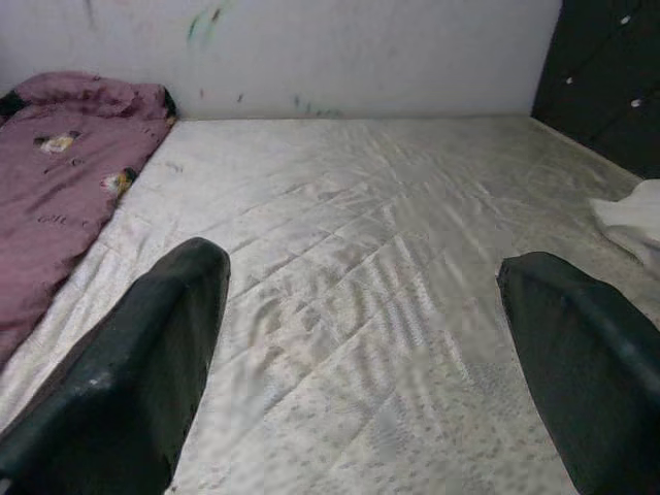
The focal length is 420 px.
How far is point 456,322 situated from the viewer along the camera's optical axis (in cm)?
63.0

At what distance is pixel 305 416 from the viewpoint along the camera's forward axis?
0.49m

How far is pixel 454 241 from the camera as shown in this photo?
0.81 meters

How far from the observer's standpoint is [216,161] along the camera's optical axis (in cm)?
109.0

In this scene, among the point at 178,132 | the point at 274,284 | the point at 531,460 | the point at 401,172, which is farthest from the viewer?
the point at 178,132

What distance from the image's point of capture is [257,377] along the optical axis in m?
0.54

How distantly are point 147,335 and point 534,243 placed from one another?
0.87m

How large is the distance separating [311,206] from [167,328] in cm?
84.6

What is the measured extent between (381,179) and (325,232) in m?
0.28

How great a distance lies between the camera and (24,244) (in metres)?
0.73

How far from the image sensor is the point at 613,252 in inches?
31.92

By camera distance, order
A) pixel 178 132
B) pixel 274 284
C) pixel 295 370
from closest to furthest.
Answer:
pixel 295 370 → pixel 274 284 → pixel 178 132

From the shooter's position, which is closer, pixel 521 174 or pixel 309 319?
pixel 309 319

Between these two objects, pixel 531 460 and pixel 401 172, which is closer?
pixel 531 460

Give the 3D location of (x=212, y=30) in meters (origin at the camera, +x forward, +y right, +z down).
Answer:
(1.256, -0.349, -0.633)

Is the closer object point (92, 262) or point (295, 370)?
point (295, 370)

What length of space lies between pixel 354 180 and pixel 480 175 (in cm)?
32.9

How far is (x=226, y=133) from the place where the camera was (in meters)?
1.26

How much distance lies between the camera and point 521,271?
9.4 centimetres

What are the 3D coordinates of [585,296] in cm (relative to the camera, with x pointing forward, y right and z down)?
(7.4, 4.5, 1.0)

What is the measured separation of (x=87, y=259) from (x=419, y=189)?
27.77 inches

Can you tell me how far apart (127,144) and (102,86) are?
291 mm

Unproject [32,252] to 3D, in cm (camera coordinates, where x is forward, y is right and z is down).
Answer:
(71.4, -50.5, 1.7)
